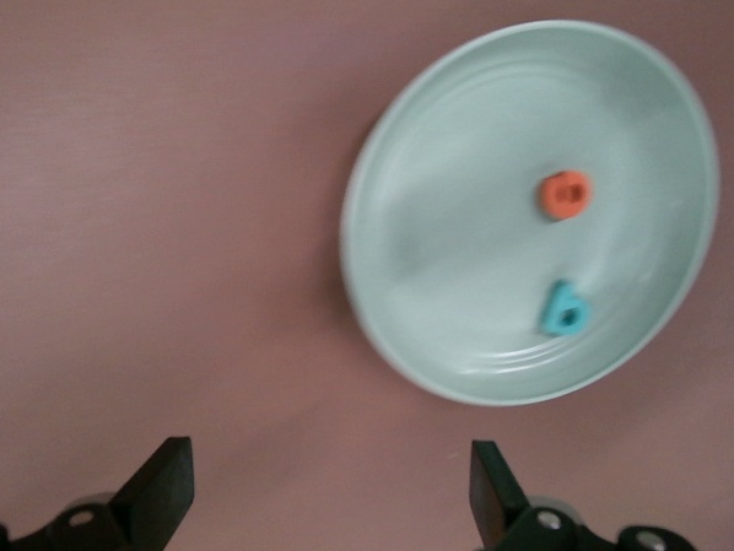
Q: Check whether the distance from the camera to pixel (416, 474) exceeds 50 cm. (Y/N)
A: N
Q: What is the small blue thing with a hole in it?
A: A toy shaped like the letter b
Q: the depth at pixel (540, 34)? Answer in cm.
A: 21.4
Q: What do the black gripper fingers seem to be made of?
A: Probably plastic, with metal screws
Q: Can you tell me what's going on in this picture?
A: A pale green plate holding a small orange piece and a blue letter-shaped piece sits on a pinkish-brown surface, with two black gripper fingers at the bottom edge.
Q: In this photo, does the green plate located at (389, 264) lie less than 10 cm from the point the shot was taken from? (Y/N)
A: N
